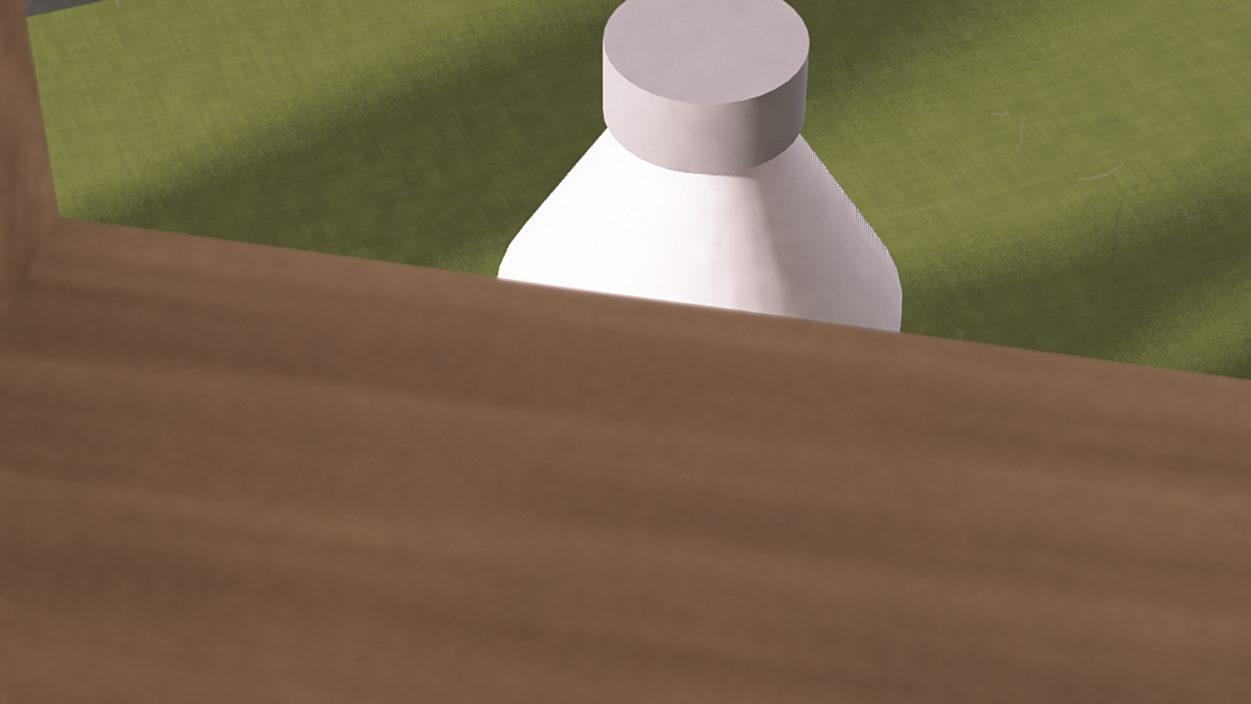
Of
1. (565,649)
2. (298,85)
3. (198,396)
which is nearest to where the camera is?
(565,649)

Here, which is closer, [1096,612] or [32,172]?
[1096,612]

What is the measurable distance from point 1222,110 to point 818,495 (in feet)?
1.48

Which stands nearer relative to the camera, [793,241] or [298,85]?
[793,241]

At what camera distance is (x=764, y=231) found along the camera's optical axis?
439 millimetres

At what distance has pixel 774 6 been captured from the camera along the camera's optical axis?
43.9 cm

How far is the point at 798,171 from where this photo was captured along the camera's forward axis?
0.44m

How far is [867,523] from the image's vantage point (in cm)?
24.9

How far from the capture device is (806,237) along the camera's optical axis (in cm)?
44.4

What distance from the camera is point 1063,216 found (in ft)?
2.14

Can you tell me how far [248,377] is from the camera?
10.29 inches

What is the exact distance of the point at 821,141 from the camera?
0.67 meters

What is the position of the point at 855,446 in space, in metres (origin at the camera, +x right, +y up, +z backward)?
(0.020, -0.008, -0.255)

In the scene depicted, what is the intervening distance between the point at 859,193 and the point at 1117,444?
406 millimetres

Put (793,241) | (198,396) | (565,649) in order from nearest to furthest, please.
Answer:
1. (565,649)
2. (198,396)
3. (793,241)

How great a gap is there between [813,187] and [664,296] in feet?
0.09

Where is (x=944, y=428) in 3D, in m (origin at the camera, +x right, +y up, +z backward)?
(0.028, -0.007, -0.257)

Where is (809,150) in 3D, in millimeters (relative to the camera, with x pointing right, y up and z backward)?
(28, 31, -452)

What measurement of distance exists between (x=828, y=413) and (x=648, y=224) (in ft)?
0.60

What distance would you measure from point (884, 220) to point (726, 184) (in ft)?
0.72

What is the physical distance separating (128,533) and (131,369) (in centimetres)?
2.0

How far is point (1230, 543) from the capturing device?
0.812 feet
